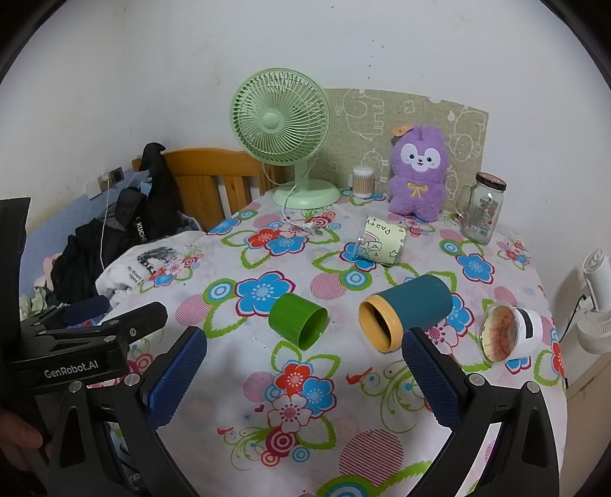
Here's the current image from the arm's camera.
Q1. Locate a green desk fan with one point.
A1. (283, 126)

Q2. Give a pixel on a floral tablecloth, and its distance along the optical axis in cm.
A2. (306, 421), 18.6 cm

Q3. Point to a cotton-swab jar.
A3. (363, 182)

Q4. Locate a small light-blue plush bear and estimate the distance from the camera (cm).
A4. no small light-blue plush bear visible

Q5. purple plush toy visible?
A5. yes

